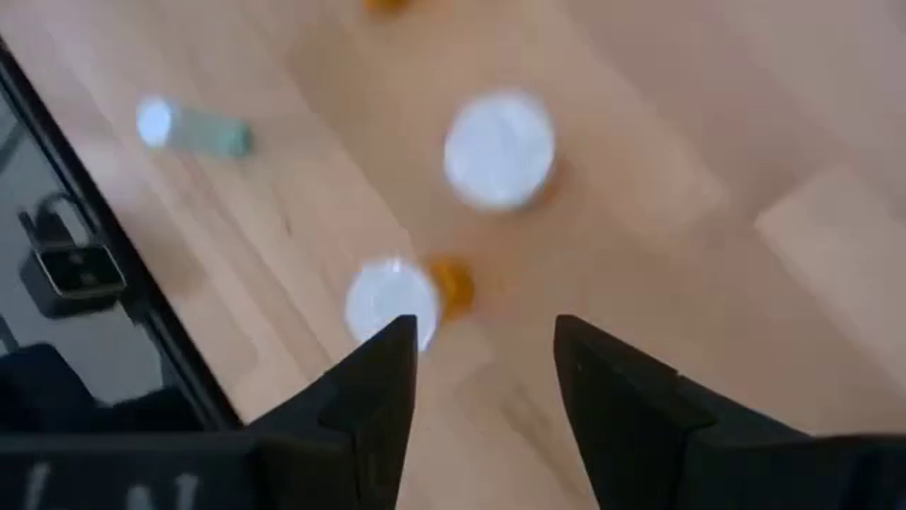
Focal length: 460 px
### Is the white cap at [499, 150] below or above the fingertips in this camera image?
above

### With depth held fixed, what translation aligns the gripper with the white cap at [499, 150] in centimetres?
0.9 cm to the right; 3.0 cm up

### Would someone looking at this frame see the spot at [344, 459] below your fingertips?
yes

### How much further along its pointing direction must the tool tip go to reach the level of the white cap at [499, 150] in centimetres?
8.7 cm

